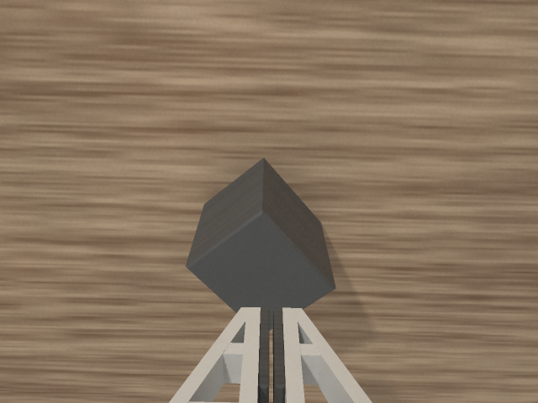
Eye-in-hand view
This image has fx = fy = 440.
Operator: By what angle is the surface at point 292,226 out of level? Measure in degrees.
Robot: 90
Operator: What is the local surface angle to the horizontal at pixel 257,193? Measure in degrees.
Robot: 90
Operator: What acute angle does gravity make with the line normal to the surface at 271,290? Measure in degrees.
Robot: 0
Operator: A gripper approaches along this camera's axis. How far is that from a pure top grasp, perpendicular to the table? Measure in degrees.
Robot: 26
